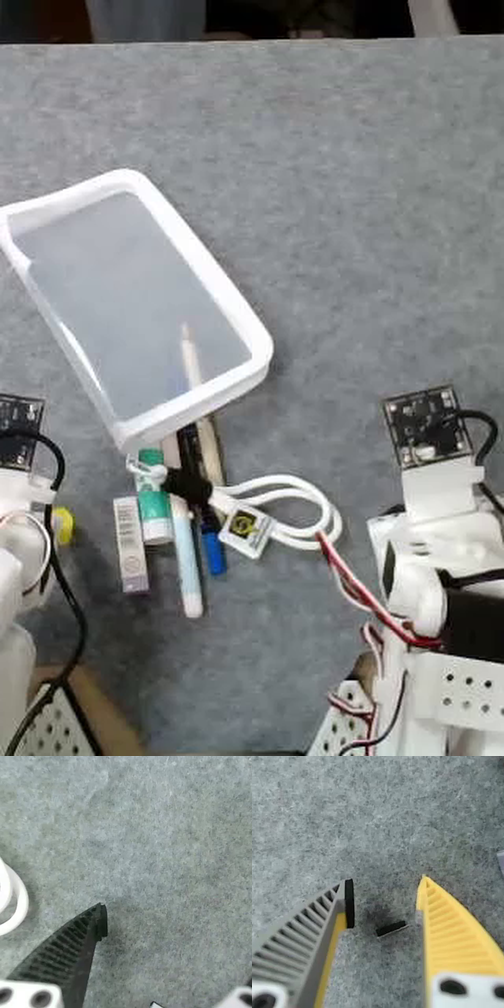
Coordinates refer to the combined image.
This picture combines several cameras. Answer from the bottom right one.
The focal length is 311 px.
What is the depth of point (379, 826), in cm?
13.8
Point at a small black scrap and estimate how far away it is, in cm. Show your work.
Pixel: (391, 929)
Endpoints: (376, 933), (406, 923)
Span in pixels = √((406 − 376)² + (933 − 923)²) = 32 px
Real span ≈ 1.3 cm
Depth = focal length × real span ÷ span in pixels = 311 × 1.3 ÷ 32 = 12.6 cm
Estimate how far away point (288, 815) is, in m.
0.14
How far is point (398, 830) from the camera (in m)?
0.14
